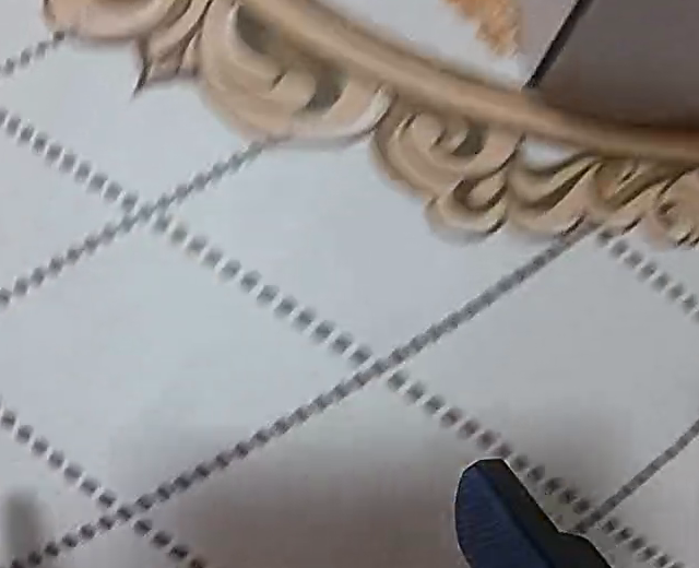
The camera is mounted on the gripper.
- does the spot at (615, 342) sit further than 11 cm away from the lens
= yes
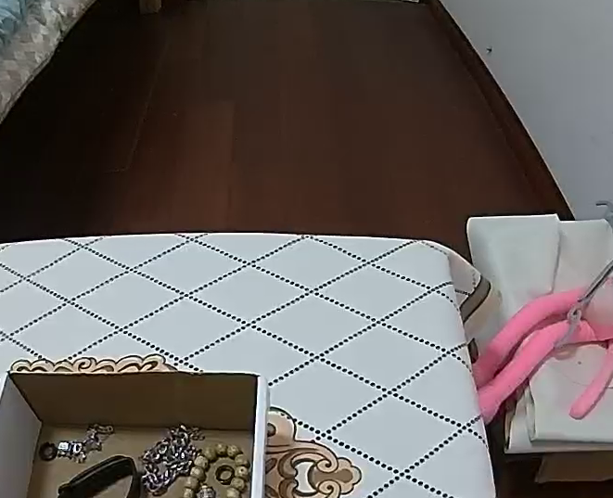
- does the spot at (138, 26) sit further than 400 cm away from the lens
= no
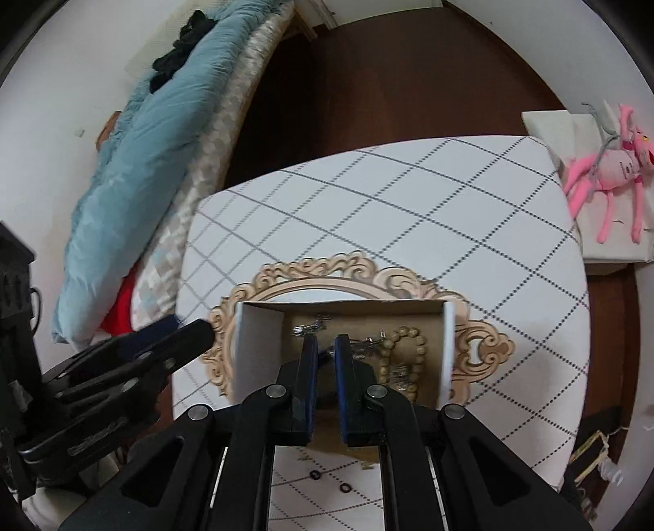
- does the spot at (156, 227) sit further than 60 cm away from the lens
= no
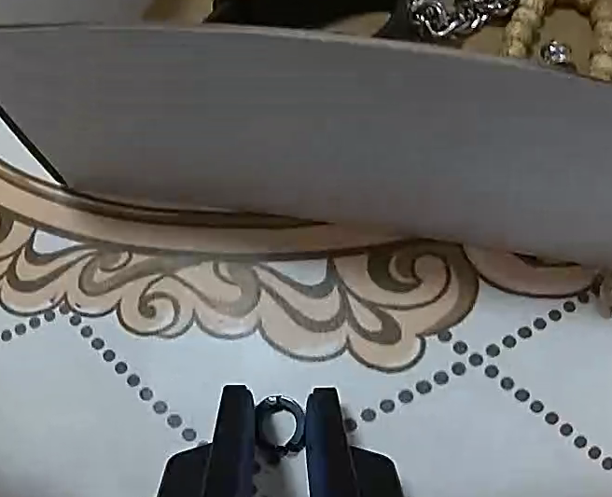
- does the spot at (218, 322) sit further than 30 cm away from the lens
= no
